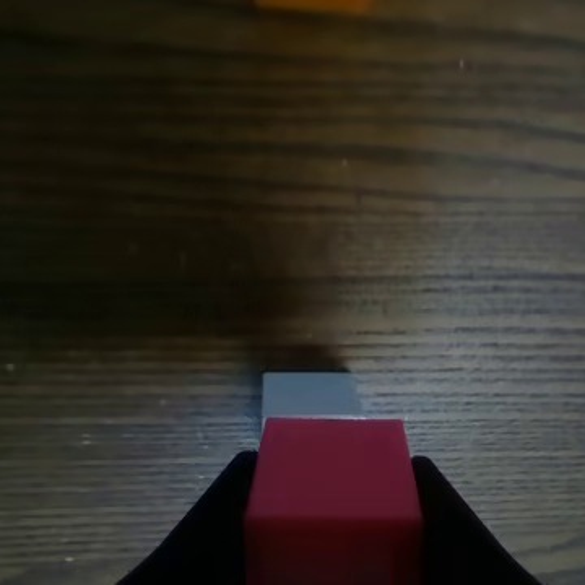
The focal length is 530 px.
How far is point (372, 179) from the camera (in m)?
0.14
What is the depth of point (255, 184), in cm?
13.8
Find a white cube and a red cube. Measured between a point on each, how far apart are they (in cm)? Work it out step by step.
White cube: at (307, 395), depth ≈ 14.2 cm
Red cube: at (333, 472), depth ≈ 8.2 cm
Difference across the image ≈ 0.6 cm
Depth difference = 14.2 − 8.2 = 6.0 cm
Distance = √(difference across the image² + depth difference²) = √(0.6² + 6.0²) = 6.0 cm
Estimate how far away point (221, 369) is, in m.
0.15
